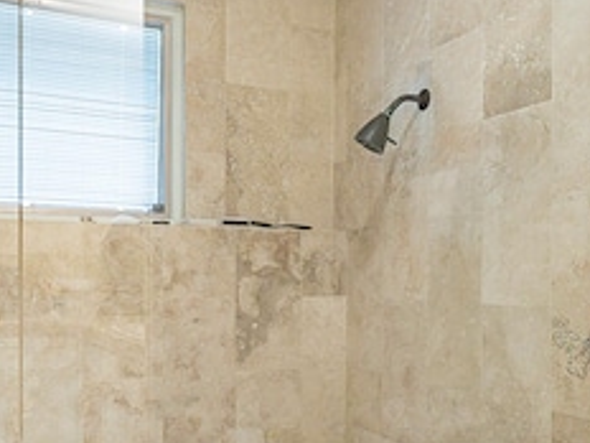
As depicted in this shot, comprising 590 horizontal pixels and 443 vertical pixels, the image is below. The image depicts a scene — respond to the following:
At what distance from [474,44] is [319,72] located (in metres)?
0.32

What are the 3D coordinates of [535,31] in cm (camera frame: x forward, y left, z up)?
(139, -48, 37)

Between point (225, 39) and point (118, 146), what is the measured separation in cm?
30

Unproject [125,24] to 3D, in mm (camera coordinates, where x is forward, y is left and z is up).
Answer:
(1288, 298, 346)

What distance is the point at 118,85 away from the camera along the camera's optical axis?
51.4 inches

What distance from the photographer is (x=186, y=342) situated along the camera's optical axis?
4.47 feet

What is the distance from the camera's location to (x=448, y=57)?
1.43 meters

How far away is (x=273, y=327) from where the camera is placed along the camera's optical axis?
140 cm

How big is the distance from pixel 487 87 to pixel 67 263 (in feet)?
2.96

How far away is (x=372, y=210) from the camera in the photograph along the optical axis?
4.71 feet

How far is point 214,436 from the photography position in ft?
4.45

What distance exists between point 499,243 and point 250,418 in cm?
61

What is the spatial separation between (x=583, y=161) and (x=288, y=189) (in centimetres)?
59

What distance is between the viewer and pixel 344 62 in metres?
1.46

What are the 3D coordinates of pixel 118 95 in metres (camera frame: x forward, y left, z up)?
(1.31, 0.32, 0.22)

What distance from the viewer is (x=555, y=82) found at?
137 cm

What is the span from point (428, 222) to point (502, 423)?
1.42 feet

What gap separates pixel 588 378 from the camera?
1.30 meters
